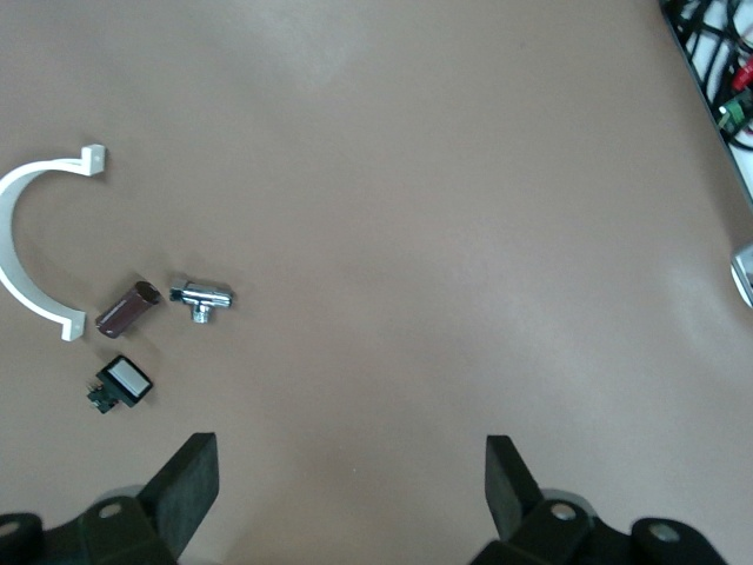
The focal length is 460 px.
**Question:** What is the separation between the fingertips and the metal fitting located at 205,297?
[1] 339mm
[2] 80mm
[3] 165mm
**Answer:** [1]

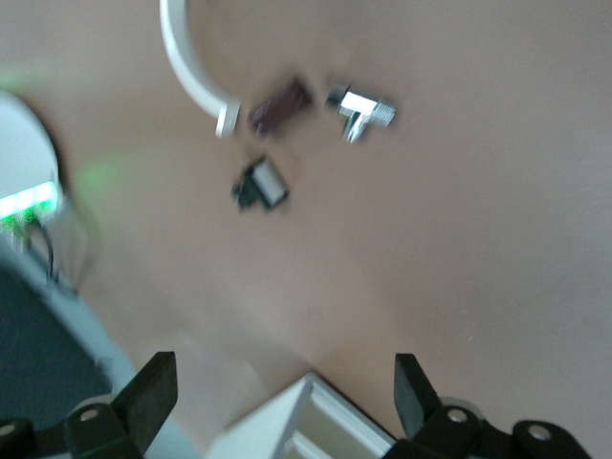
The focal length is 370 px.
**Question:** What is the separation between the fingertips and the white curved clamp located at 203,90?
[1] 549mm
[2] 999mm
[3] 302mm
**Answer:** [3]

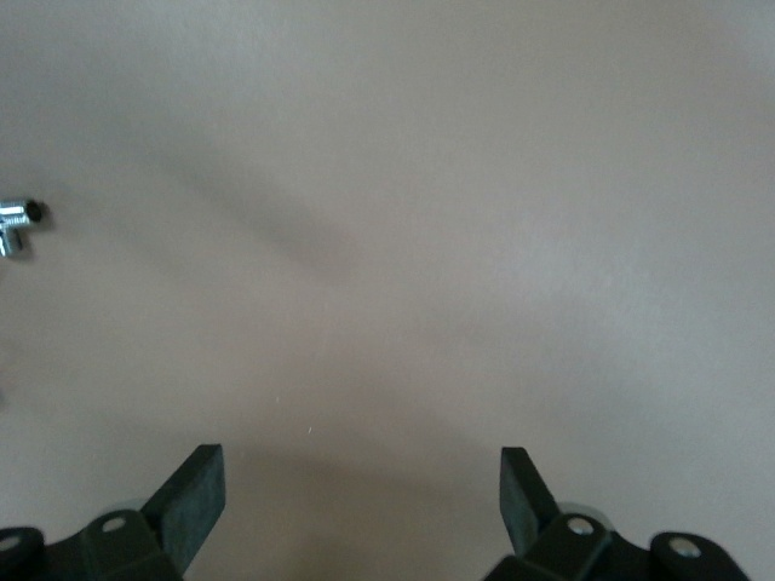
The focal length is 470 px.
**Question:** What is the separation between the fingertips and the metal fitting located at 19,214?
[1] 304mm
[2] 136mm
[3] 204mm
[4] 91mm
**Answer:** [1]

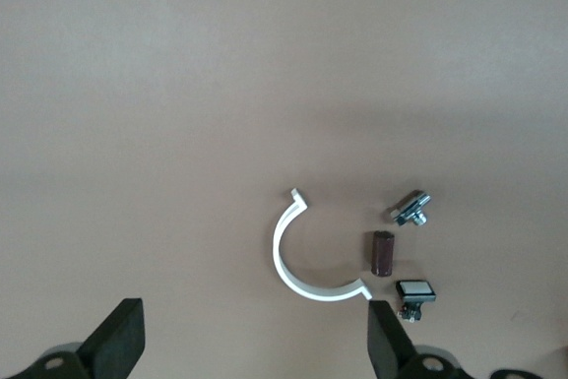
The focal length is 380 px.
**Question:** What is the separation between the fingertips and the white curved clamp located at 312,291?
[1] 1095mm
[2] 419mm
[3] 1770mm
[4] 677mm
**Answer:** [2]

